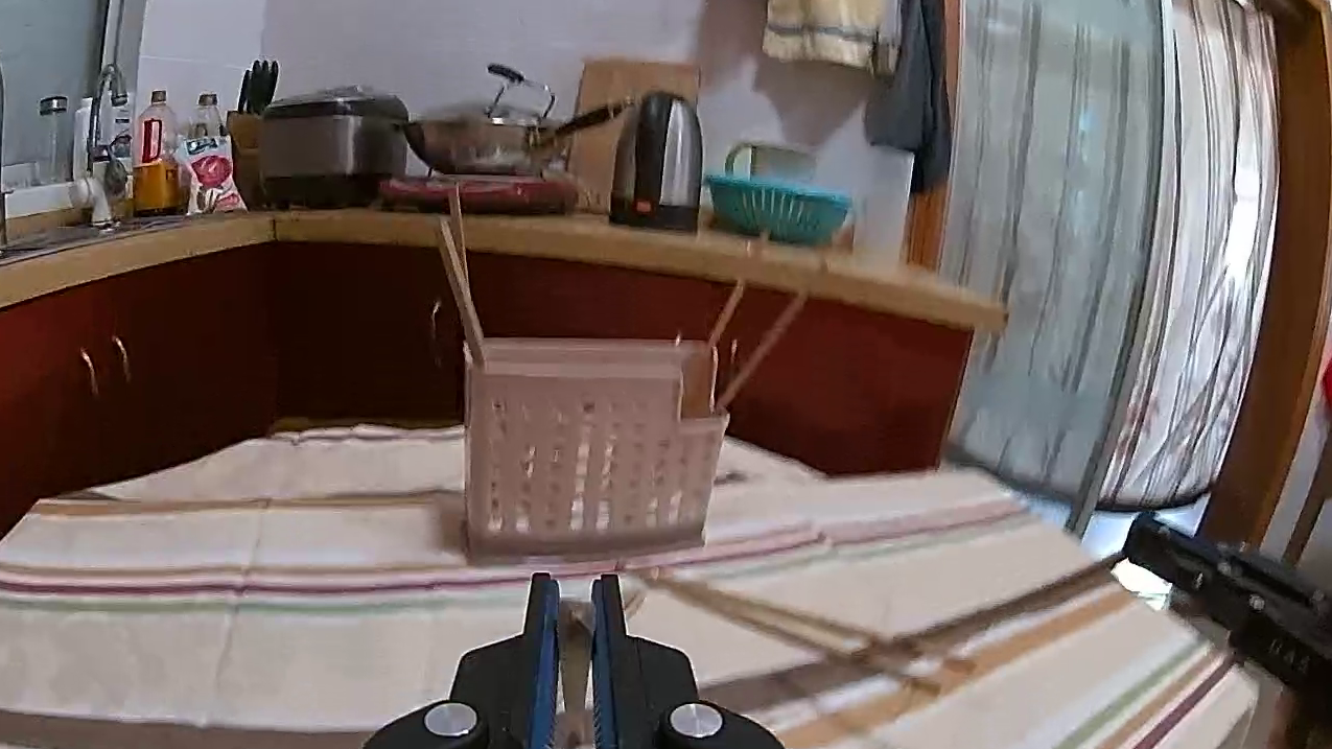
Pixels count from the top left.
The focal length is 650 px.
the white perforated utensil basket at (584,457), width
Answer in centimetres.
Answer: approximately 17.8 centimetres
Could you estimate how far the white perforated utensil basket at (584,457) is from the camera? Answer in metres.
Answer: approximately 0.426 metres
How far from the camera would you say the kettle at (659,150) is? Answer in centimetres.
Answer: approximately 91.2 centimetres
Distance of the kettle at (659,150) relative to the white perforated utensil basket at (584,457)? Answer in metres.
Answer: approximately 0.672 metres
